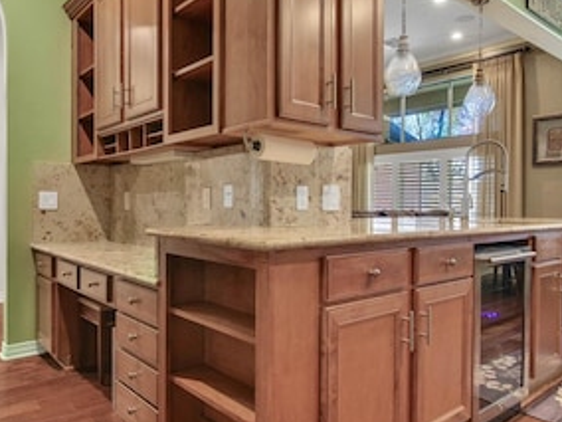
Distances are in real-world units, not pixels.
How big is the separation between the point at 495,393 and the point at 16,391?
2579 mm

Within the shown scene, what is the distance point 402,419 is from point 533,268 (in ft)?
4.21

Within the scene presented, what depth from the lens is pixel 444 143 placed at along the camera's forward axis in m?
6.57

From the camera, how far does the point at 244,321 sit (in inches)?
61.9

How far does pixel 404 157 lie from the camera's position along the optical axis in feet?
23.0

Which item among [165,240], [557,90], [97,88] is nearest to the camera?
[165,240]

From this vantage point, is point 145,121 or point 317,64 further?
point 145,121

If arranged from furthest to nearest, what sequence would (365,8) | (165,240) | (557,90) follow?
(557,90) → (365,8) → (165,240)

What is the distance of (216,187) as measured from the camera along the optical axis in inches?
96.3

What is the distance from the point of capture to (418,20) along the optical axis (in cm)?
521

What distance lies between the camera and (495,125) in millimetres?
6149

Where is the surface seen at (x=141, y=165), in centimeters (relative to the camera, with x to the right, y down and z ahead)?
(-102, -33, 328)

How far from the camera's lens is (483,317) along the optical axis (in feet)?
7.26

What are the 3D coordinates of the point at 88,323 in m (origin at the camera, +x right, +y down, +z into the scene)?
(-1.30, 0.75, 3.01)

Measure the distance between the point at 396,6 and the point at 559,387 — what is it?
3.69 meters

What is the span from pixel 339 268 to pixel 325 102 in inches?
29.6

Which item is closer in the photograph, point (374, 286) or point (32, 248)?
point (374, 286)

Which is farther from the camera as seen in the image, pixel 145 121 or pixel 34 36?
pixel 34 36

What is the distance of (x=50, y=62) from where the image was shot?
3276mm

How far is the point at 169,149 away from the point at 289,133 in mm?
824

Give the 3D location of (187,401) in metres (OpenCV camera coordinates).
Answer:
(-0.38, 0.74, 1.81)

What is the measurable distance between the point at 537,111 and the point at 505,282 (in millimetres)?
4462

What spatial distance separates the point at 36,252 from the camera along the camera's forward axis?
3165mm
